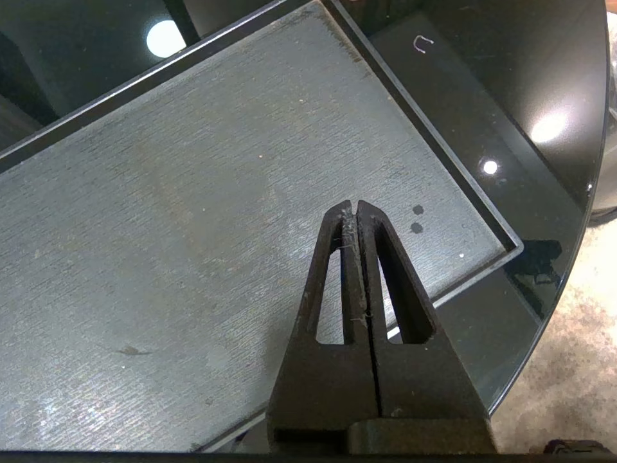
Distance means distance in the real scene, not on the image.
Distance (the spot at (202, 63), the spot at (94, 227)): 14.1 centimetres
distance camera to the spot at (202, 63): 31.4 centimetres
more distant of the spot at (614, 418) / the spot at (351, 22): the spot at (614, 418)
the spot at (351, 22) / the spot at (229, 119) distance: 11.5 centimetres
distance camera to the spot at (262, 62): 31.1 centimetres
depth of the spot at (94, 227): 28.9 centimetres
